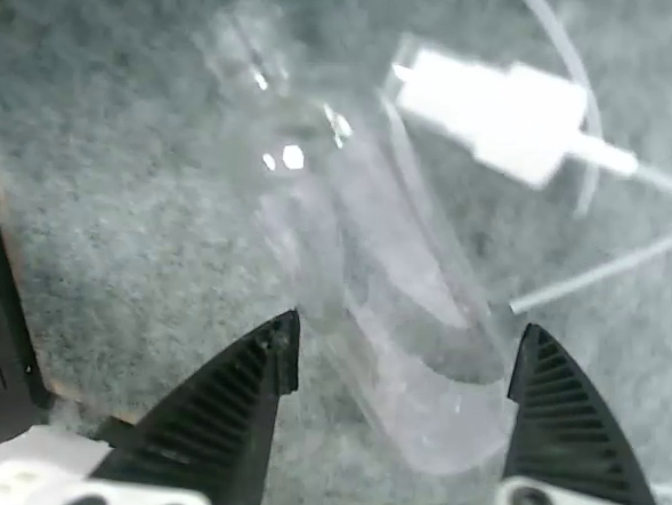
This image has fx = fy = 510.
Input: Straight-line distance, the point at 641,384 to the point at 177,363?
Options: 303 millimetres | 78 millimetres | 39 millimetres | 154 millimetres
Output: 154 millimetres
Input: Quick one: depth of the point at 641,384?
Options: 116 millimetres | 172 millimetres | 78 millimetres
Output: 172 millimetres
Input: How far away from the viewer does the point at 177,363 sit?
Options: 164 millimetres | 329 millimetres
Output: 164 millimetres
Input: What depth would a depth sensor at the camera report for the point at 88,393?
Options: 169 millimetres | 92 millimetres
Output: 169 millimetres
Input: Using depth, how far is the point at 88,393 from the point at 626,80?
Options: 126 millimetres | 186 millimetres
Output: 186 millimetres
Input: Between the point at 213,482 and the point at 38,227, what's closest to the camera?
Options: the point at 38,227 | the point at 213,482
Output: the point at 213,482
